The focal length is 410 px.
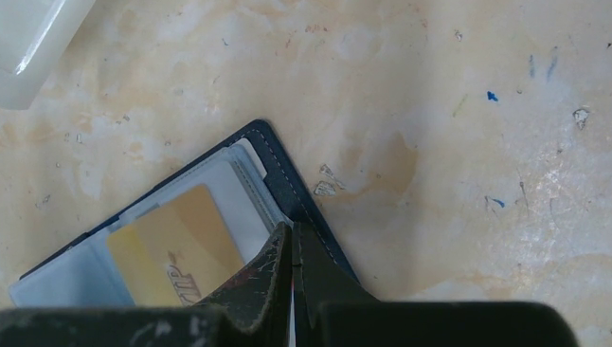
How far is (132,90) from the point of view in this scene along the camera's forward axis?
0.17 m

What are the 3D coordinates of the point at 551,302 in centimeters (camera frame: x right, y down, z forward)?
(8.1, 4.3, 13.4)

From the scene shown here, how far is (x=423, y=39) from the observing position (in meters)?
0.13

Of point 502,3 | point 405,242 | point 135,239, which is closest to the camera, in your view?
point 502,3

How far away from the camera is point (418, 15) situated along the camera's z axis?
131 millimetres

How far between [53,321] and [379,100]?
0.399 ft

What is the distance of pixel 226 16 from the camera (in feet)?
0.49

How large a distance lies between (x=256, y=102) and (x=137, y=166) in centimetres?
6.2

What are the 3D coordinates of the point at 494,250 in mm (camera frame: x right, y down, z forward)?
(63, 26, 137)

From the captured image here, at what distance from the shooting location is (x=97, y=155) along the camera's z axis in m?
0.18

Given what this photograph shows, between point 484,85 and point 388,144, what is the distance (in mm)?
35

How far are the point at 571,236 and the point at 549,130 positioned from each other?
0.04 meters

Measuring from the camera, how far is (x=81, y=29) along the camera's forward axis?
0.17 meters

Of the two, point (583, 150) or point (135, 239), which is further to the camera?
point (135, 239)

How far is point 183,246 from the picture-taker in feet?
0.54

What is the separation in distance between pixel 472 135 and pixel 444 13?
39mm

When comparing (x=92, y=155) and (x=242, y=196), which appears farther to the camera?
(x=92, y=155)

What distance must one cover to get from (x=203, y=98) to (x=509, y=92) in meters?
0.11

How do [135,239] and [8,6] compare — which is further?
[135,239]

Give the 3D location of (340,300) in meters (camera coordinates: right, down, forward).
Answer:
(0.007, 0.025, 0.080)

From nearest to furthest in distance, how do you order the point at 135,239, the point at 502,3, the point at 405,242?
the point at 502,3, the point at 405,242, the point at 135,239

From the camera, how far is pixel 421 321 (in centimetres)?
3.3

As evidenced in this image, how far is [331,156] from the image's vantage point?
0.15 meters
